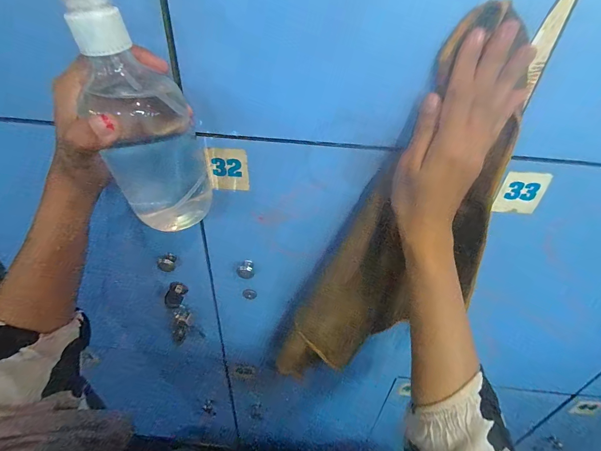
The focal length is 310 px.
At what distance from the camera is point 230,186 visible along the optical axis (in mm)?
329

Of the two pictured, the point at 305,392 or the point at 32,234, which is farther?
the point at 305,392

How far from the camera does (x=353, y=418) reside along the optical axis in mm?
461

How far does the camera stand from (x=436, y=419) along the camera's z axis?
26.9 cm

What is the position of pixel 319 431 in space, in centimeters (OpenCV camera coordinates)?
(2.9, 31.0, 46.2)

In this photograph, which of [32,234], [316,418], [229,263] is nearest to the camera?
[32,234]

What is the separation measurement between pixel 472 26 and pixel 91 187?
325mm

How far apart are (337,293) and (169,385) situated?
26.4 centimetres

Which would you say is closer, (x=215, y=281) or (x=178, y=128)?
(x=178, y=128)

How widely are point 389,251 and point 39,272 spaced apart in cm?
32.0

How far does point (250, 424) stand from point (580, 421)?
591 millimetres

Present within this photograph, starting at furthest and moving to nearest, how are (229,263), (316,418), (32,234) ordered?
1. (316,418)
2. (229,263)
3. (32,234)

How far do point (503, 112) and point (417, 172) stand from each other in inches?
3.38

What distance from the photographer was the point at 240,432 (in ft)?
1.475

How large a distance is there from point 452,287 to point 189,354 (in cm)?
35.3

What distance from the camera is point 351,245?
0.328 m

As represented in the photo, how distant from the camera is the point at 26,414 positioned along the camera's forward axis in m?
0.267

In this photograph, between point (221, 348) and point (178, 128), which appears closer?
point (178, 128)

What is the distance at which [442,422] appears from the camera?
266 millimetres

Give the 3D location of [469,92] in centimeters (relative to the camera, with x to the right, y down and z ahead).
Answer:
(12.9, -10.2, 23.5)

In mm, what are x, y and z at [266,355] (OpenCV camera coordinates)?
(-52, 203, 479)

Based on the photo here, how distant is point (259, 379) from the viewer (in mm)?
479

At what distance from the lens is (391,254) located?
12.70 inches
